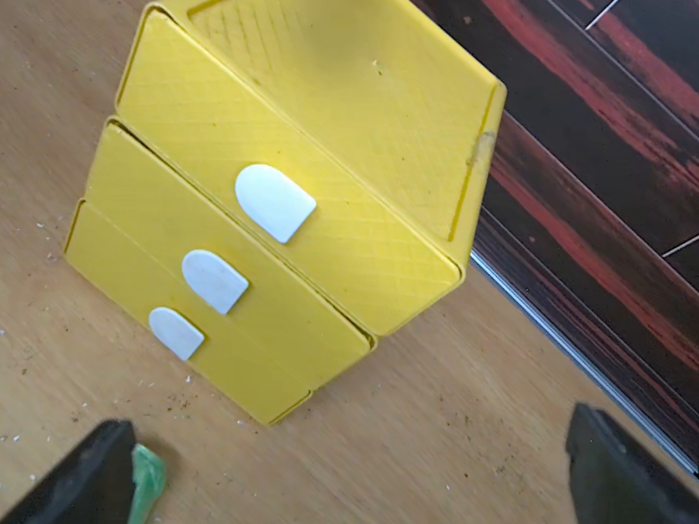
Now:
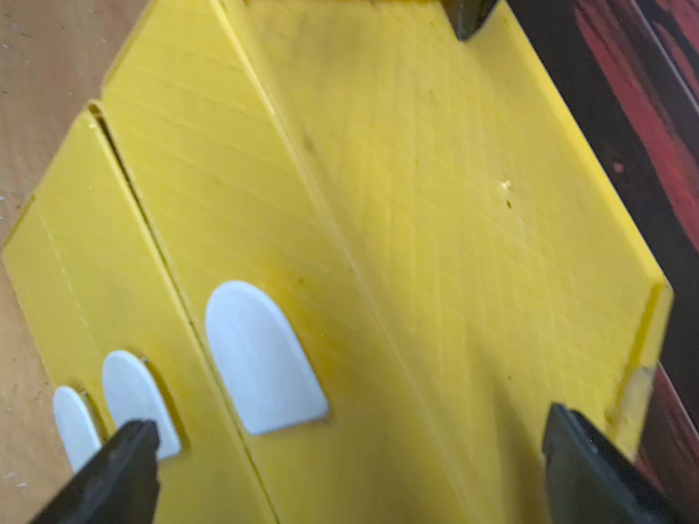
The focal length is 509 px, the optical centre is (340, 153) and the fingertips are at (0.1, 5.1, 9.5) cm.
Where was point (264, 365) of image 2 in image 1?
[279, 200]
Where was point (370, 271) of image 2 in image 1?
[312, 130]
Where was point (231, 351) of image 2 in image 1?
[258, 205]
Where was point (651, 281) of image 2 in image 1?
[490, 85]
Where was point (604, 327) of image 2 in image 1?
[458, 120]
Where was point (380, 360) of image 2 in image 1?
[328, 168]
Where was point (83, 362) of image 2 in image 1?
[162, 287]
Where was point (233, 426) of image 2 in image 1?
[271, 251]
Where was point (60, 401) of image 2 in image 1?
[155, 320]
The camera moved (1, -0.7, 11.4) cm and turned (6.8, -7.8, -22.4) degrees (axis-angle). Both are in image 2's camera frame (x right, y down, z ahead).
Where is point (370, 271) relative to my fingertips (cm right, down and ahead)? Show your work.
Match in image 1: (312, 130)
Lens distortion: small, but non-square pixels can throw off triangulation
Estimated depth: about 12.2 cm
Right of the camera: about 0.7 cm
Down from the camera: about 2.6 cm
From the fingertips = (right, down, depth) - fingertips = (0.7, 2.6, 12.2) - (0.1, 5.1, 9.5) = (0.6, -2.5, 2.7) cm
Would the fingertips close on that exact spot? no
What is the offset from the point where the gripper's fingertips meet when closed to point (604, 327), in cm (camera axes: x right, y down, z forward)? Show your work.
Match in image 1: (458, 120)
Lens distortion: small, but non-square pixels can throw off triangulation
Estimated depth: about 19.9 cm
Right of the camera: about 10.3 cm
Down from the camera: about 6.4 cm
From the fingertips = (right, down, depth) - fingertips = (10.3, 6.4, 19.9) - (0.1, 5.1, 9.5) = (10.2, 1.3, 10.4) cm
Would the fingertips close on that exact spot? no
